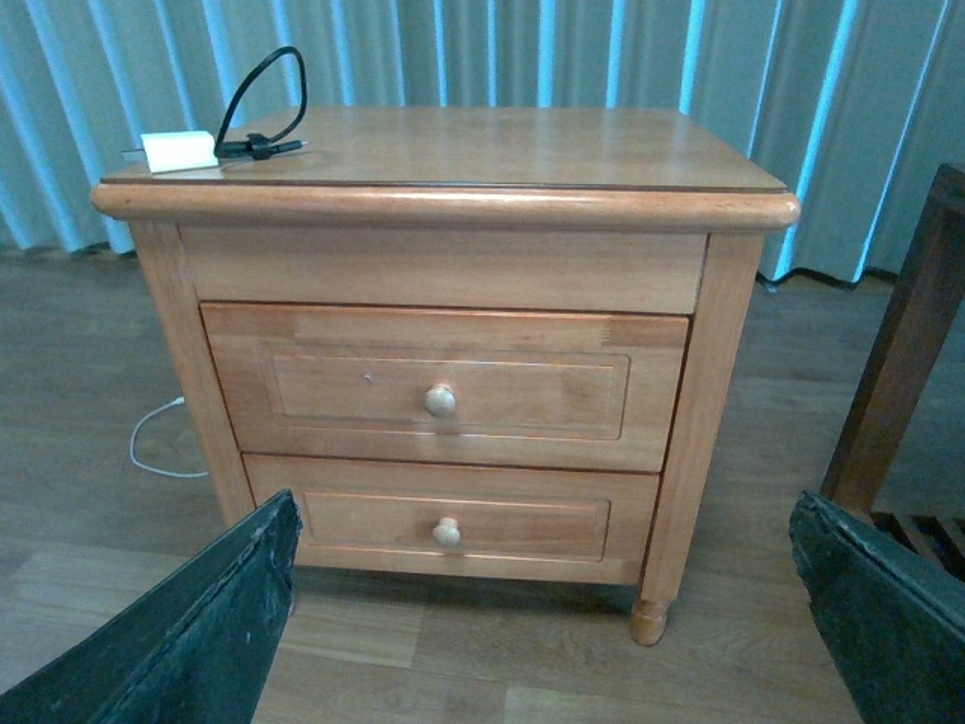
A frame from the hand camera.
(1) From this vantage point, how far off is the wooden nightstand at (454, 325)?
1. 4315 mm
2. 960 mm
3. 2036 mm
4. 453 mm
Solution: 4
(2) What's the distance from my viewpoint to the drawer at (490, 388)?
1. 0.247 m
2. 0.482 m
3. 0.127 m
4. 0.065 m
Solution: 2
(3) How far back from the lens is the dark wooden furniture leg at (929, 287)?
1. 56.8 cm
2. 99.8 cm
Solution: 1
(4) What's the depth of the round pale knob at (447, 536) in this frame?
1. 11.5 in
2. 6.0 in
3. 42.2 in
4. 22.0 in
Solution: 4
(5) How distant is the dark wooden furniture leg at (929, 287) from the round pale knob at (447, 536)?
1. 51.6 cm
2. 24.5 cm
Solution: 1
